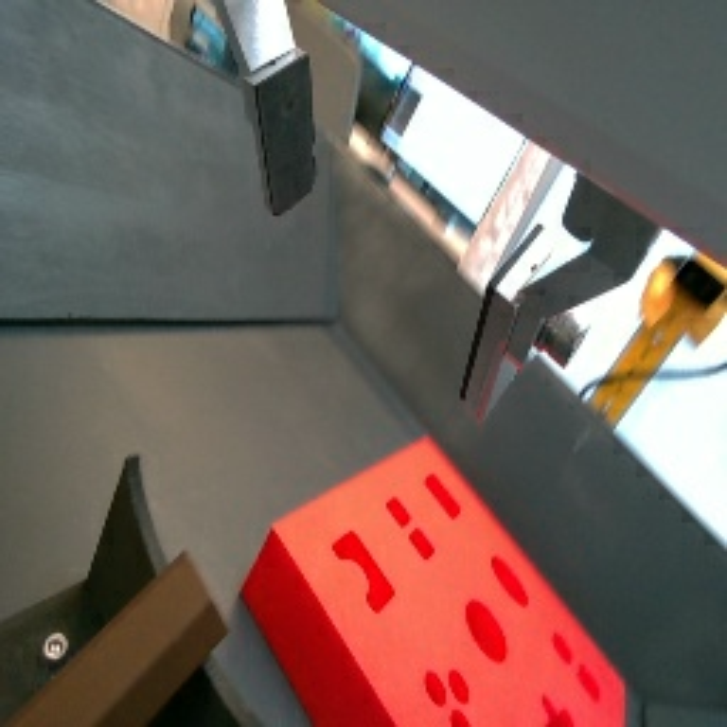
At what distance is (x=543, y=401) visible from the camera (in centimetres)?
52.7

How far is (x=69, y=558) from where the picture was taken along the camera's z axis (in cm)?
23.7

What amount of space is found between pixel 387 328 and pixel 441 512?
0.27 m

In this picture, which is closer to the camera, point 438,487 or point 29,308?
point 29,308

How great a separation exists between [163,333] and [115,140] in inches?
5.14

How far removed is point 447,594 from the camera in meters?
0.31

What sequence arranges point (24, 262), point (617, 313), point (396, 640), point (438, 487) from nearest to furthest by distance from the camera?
1. point (396, 640)
2. point (24, 262)
3. point (438, 487)
4. point (617, 313)

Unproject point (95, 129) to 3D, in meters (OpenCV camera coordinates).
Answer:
(-0.217, -0.147, 0.366)

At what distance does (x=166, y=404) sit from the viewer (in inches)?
13.71

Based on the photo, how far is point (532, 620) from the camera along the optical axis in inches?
13.88

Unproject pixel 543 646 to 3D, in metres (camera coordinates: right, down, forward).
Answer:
(0.145, 0.164, 0.339)

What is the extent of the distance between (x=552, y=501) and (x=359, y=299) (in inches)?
12.46

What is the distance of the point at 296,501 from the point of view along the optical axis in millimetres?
365

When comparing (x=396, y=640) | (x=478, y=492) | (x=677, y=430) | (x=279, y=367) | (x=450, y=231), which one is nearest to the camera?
(x=396, y=640)

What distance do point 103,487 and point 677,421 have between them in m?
1.29

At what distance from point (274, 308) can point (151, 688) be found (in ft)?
1.31

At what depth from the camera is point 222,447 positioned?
13.96 inches

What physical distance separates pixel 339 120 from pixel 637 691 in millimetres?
1475

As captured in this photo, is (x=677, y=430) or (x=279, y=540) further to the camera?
(x=677, y=430)

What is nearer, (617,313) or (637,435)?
(637,435)

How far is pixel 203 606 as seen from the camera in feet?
0.54

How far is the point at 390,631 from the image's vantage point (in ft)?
0.86

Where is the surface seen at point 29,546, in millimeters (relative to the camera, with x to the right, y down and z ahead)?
(-170, 72, 229)
